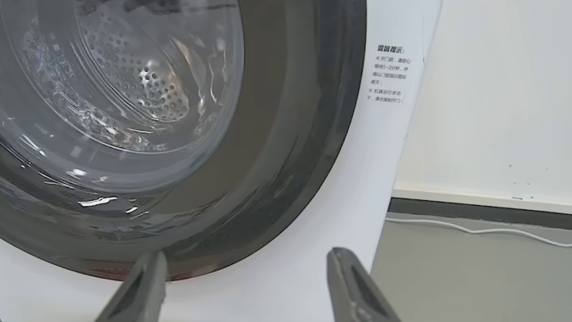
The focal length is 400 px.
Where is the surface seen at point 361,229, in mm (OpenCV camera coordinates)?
(78, 72, 423)

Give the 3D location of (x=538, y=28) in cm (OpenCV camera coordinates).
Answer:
(51.5, -27.2, 88.6)

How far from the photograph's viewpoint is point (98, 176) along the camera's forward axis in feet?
1.335

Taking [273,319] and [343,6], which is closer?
[343,6]

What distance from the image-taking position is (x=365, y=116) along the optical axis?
368mm

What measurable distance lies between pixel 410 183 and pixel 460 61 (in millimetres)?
314

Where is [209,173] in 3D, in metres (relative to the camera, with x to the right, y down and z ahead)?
(-0.072, 0.012, 0.368)

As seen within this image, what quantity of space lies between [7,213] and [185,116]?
8.98 inches

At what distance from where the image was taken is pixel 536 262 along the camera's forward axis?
890 millimetres

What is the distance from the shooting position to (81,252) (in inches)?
15.95

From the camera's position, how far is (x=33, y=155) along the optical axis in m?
0.398

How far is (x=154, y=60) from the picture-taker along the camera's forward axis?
377 mm

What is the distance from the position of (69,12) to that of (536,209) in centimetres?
113.0

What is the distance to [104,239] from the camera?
0.401 metres

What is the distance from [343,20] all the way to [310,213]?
196 millimetres

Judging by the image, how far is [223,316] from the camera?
1.608 feet

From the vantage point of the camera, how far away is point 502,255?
90.5 centimetres

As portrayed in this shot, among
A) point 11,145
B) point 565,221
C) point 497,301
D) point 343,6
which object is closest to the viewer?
point 343,6

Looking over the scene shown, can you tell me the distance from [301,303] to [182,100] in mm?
277

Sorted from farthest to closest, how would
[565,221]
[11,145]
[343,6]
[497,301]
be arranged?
[565,221]
[497,301]
[11,145]
[343,6]

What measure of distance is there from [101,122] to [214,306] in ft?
0.857

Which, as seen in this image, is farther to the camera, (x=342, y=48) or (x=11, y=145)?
(x=11, y=145)

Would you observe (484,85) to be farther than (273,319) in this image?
Yes
